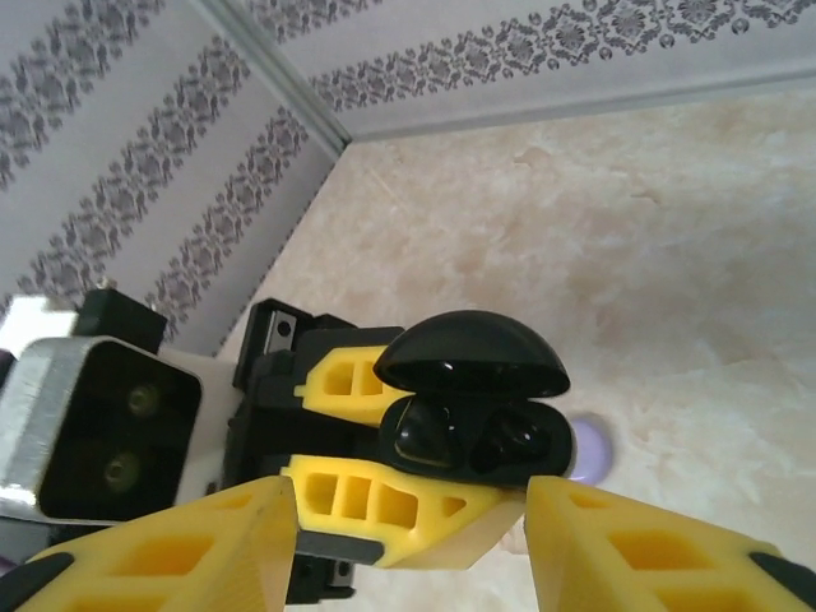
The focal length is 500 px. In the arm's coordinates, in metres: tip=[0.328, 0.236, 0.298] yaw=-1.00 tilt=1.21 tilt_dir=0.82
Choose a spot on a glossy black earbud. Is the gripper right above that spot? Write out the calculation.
Glossy black earbud: at (427, 440)
Where the gripper would land: below the image
Error right in the image: about -0.006 m
Error up in the image: about 0.020 m
Image right, in the arm's axes = (cos(yaw), sin(yaw)) = (cos(-1.00), sin(-1.00)) = (0.540, -0.841)
Image up, in the arm's axes = (-sin(yaw), cos(yaw)) = (0.841, 0.540)
Move = error right * image right + error up * image up = -0.006 * (0.540, -0.841) + 0.020 * (0.841, 0.540) = (0.014, 0.016) m
Goal = tip + move = (0.328, 0.236) + (0.014, 0.016) = (0.342, 0.252) m
Length of the move = sqrt(0.014^2 + 0.016^2) = 0.021 m
Lined up (within 0.02 m)? 0.021 >= 0.02, so no
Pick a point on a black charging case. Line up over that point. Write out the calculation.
Black charging case: at (478, 440)
Where the gripper would land: below the image
Error right in the image: about 0.003 m
Error up in the image: about 0.021 m
Image right, in the arm's axes = (cos(yaw), sin(yaw)) = (cos(-1.00), sin(-1.00)) = (0.540, -0.841)
Image up, in the arm's axes = (-sin(yaw), cos(yaw)) = (0.841, 0.540)
Move = error right * image right + error up * image up = 0.003 * (0.540, -0.841) + 0.021 * (0.841, 0.540) = (0.019, 0.009) m
Goal = tip + move = (0.328, 0.236) + (0.019, 0.009) = (0.347, 0.245) m
Length of the move = sqrt(0.019^2 + 0.009^2) = 0.021 m
Already lined up (within 0.02 m)? 0.021 >= 0.02, so no
